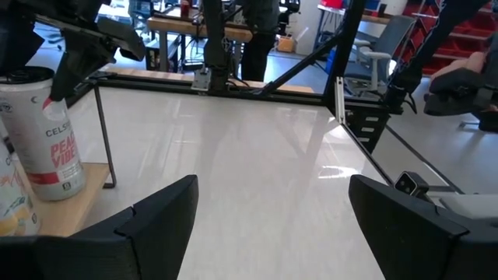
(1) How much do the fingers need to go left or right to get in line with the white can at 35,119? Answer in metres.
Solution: Something like 0.236 m left.
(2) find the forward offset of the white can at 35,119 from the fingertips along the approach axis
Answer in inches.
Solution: 6.1 in.
